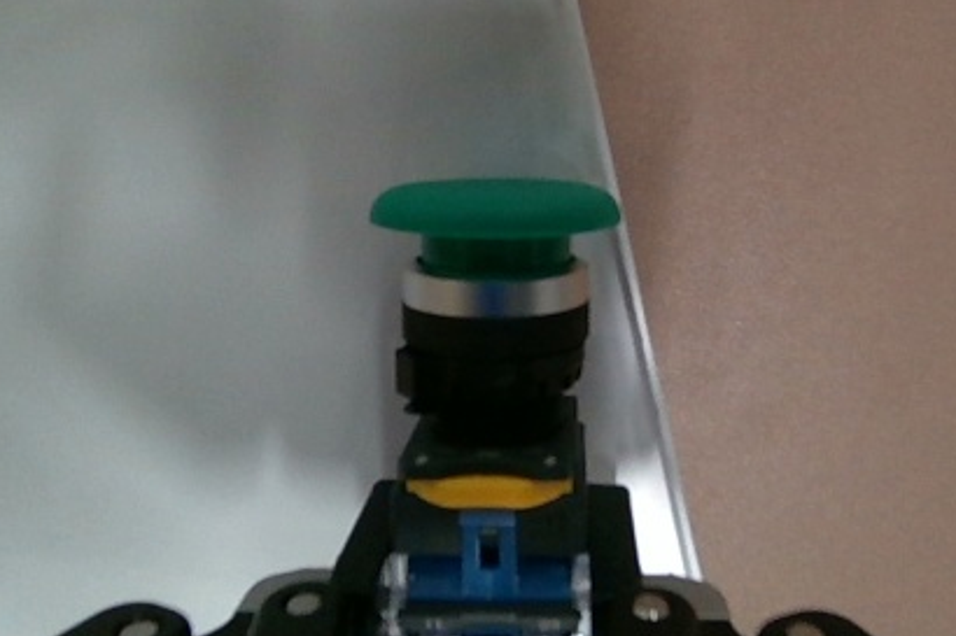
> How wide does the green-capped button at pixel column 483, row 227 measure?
Approx. 0.6 in
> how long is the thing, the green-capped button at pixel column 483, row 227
Approx. 1.3 in
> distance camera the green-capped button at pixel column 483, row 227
Approx. 5.3 in
